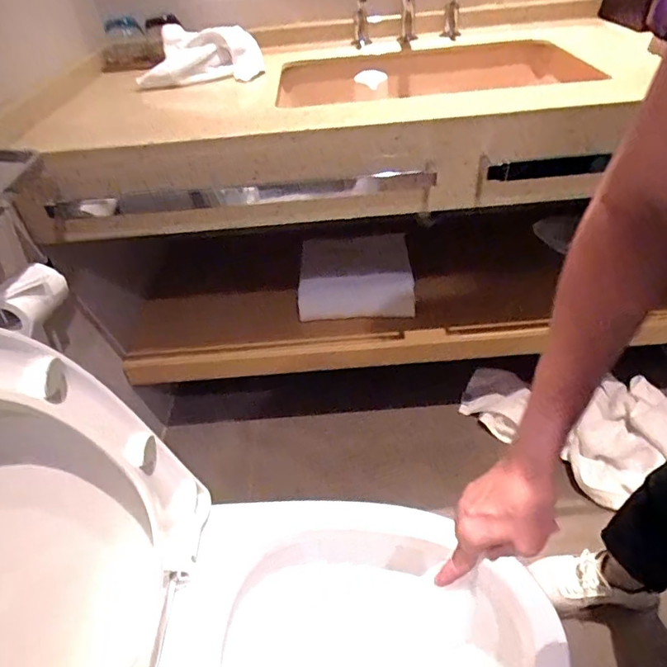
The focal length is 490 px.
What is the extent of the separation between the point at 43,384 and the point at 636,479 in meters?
1.14

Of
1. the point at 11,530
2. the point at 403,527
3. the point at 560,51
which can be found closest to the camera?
the point at 11,530

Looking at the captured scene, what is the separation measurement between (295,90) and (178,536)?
93.5 cm

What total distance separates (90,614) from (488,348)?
2.987 ft

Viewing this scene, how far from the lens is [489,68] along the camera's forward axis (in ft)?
3.73

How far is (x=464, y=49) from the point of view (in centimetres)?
111.6

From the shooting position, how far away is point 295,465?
1228mm

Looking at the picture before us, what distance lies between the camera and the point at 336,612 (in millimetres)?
735

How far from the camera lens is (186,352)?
1121 millimetres

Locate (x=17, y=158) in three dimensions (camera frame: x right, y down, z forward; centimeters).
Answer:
(-44.9, -24.8, 69.0)

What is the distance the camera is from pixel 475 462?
1258 millimetres

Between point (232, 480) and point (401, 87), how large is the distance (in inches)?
40.02

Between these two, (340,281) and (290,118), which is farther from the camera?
(340,281)

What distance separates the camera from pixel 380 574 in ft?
2.51

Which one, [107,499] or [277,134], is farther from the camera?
[277,134]

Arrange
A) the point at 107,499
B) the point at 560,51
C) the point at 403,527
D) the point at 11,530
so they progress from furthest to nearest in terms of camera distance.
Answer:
1. the point at 560,51
2. the point at 403,527
3. the point at 107,499
4. the point at 11,530

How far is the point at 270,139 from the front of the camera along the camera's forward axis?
2.417 ft

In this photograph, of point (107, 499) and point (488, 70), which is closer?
point (107, 499)

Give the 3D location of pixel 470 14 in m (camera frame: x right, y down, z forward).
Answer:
(0.297, -0.693, 1.054)

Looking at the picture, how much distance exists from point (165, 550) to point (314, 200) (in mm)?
541

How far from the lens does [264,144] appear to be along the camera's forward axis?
2.423 ft

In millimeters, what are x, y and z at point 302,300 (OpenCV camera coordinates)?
(-75, -81, 1178)

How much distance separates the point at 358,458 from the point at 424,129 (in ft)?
2.69
